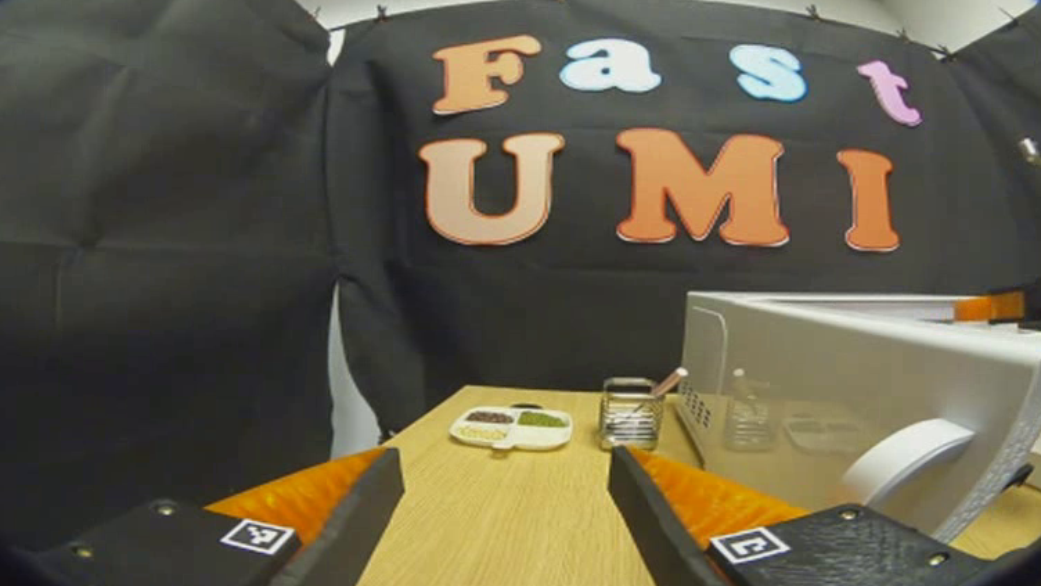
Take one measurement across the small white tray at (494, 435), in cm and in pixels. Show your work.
Physical span ≈ 16.8 cm
Opposite edges: (450, 428), (571, 428)
Span in the image = 571 - 450 = 121 px
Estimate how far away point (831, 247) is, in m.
0.797
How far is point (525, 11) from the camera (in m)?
1.039
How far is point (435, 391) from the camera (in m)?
1.075
